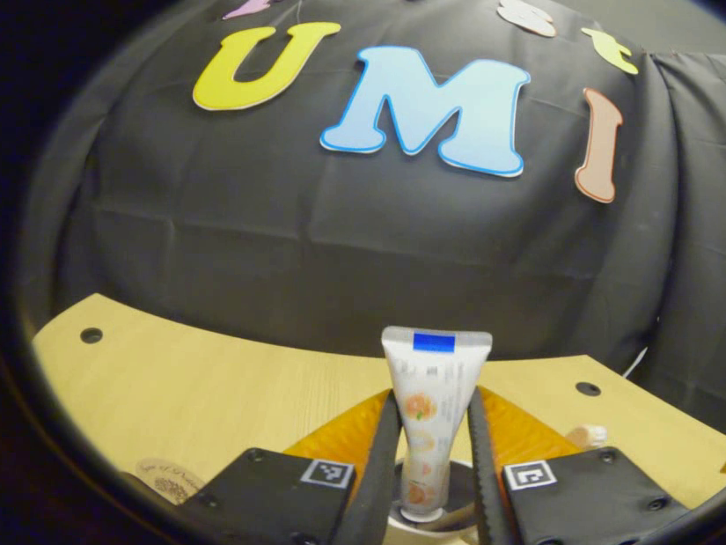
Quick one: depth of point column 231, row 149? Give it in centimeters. Roughly 53.4cm.
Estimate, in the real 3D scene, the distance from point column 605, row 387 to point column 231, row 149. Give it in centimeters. Roughly 97.2cm.
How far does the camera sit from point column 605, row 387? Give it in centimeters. Roughly 35.3cm.
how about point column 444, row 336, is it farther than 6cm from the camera Yep.
